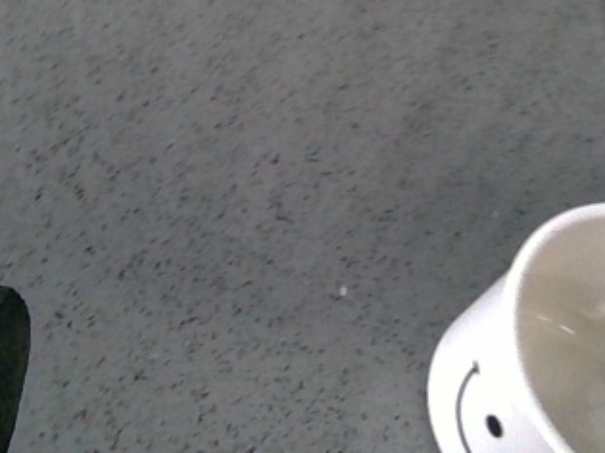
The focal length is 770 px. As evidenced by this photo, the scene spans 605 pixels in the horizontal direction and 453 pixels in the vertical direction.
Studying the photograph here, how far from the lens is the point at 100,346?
277 mm

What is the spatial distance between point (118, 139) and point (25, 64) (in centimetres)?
5.5

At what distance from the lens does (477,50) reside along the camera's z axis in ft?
1.205

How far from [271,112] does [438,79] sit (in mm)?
83

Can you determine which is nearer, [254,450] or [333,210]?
[254,450]

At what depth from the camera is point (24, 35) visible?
12.79 inches

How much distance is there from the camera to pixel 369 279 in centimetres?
30.7

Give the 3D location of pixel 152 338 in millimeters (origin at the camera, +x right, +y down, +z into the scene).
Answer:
(-55, 41, 281)

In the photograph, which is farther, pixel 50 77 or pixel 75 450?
pixel 50 77

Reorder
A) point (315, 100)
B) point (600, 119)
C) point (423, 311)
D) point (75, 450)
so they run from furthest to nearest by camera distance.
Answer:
1. point (600, 119)
2. point (315, 100)
3. point (423, 311)
4. point (75, 450)

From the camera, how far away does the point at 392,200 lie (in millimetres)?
324

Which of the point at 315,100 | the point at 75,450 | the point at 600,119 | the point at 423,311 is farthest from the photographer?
the point at 600,119

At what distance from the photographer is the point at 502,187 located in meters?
0.337

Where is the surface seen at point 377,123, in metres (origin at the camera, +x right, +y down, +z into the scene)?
(0.033, -0.046, 0.339)

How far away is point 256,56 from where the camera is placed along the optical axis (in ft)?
1.124

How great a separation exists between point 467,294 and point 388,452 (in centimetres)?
7.1

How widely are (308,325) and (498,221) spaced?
0.315 feet

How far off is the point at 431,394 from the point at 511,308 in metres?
0.075

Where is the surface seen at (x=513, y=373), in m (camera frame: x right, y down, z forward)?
(0.056, 0.039, 0.211)

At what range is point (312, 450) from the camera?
0.909ft

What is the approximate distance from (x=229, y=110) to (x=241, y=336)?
0.099m

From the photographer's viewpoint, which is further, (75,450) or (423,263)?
(423,263)

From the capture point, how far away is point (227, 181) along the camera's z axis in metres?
0.313
